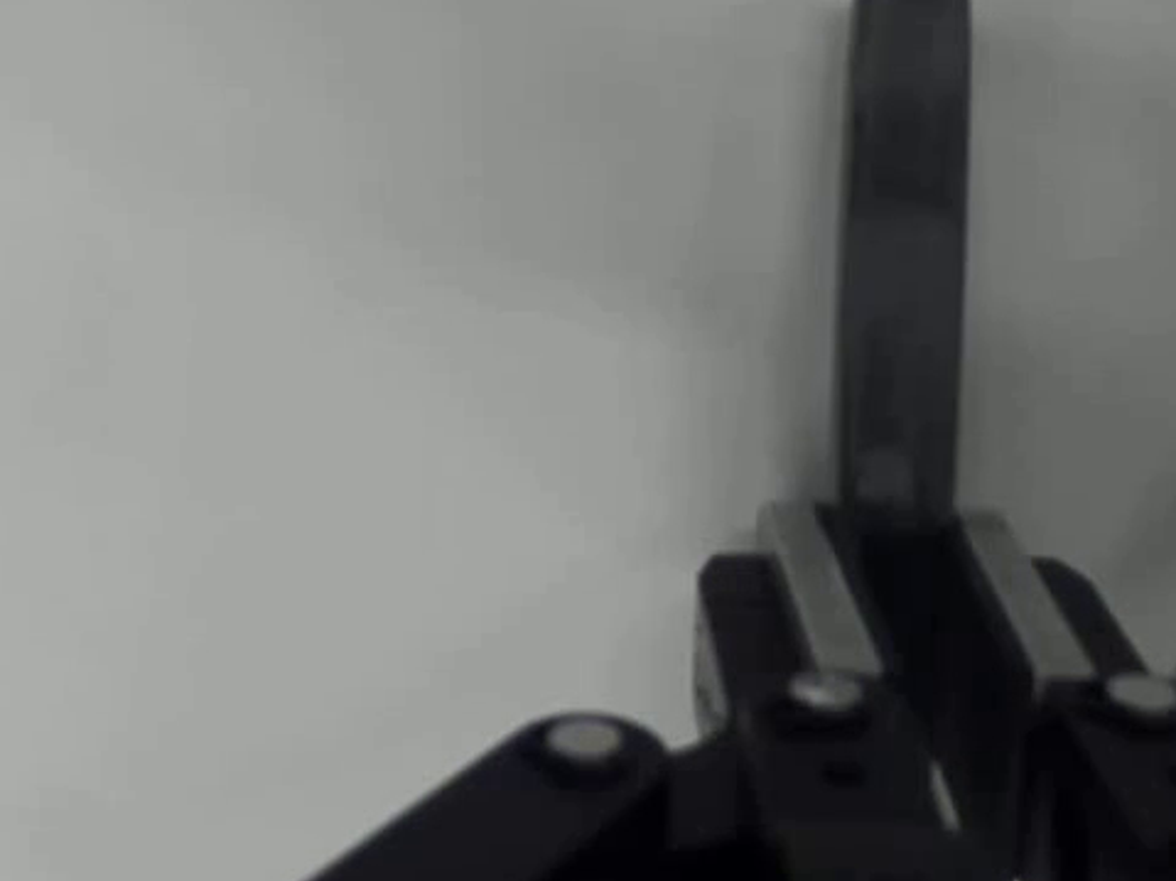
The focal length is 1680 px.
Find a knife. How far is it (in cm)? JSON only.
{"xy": [904, 219], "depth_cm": 15.6}
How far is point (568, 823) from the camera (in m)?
0.11
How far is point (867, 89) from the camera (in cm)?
15.4
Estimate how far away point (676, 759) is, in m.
0.13
